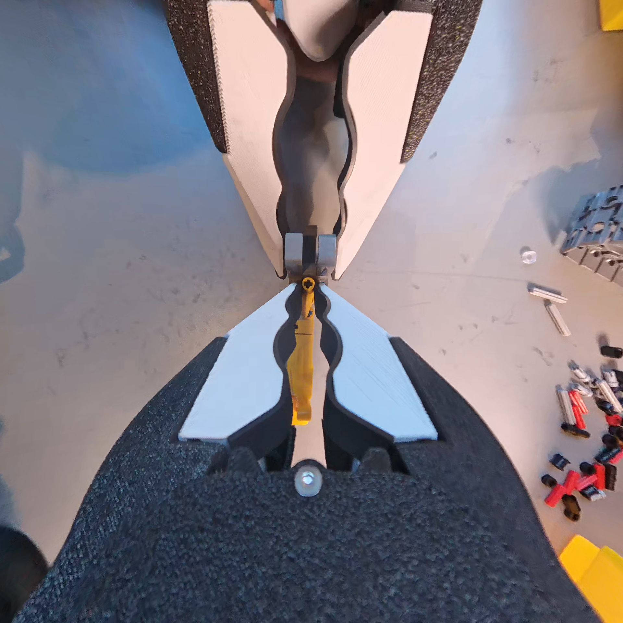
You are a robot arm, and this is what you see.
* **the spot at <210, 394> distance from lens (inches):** 2.9
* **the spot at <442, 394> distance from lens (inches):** 2.9
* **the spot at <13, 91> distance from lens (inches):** 6.4
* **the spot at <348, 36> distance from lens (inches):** 4.1
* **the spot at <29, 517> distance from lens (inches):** 6.7
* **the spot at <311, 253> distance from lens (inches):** 5.4
